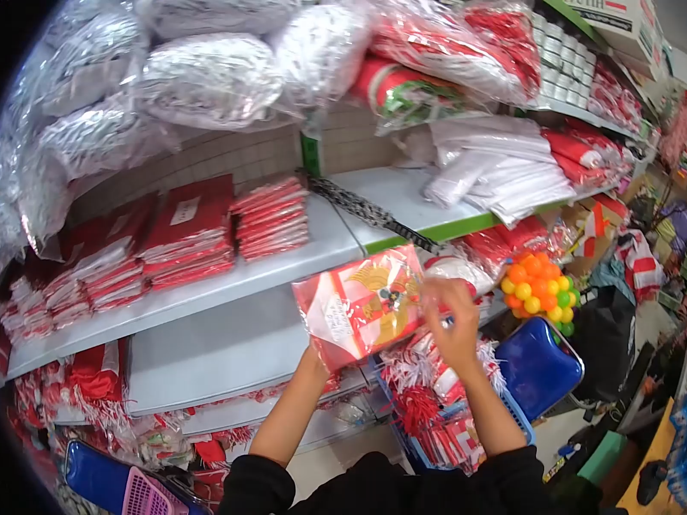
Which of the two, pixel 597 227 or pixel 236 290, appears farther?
pixel 597 227

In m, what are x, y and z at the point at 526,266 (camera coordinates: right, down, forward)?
(0.590, 0.030, 0.710)

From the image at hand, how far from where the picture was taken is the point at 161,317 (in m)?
0.448

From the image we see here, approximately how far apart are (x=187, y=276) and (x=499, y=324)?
1.530 meters

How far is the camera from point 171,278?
16.91 inches

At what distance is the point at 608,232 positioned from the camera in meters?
0.859

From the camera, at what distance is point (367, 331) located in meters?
0.383

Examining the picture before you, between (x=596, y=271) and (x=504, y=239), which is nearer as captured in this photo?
(x=504, y=239)

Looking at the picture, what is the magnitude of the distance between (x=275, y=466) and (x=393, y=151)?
0.856 m

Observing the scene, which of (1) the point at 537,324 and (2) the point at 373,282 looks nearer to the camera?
(2) the point at 373,282

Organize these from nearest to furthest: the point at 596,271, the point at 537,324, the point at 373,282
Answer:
the point at 373,282
the point at 537,324
the point at 596,271

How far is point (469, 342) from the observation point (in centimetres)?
29.8

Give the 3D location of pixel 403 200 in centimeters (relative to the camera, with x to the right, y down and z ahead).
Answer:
(14.5, -14.1, 62.7)

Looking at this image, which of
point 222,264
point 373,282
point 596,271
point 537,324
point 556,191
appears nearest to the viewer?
point 373,282

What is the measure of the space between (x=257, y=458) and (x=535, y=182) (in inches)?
37.28

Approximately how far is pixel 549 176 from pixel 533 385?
91.7cm

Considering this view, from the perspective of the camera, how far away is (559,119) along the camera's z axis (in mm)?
763

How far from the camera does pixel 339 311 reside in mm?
375

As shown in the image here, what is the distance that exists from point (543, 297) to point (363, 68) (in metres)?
0.853

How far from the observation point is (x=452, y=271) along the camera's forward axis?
749mm

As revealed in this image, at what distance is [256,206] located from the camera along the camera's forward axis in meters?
0.473

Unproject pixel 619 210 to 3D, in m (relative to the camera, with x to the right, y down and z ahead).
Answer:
(2.039, -0.373, 1.126)

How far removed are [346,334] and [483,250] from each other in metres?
0.682
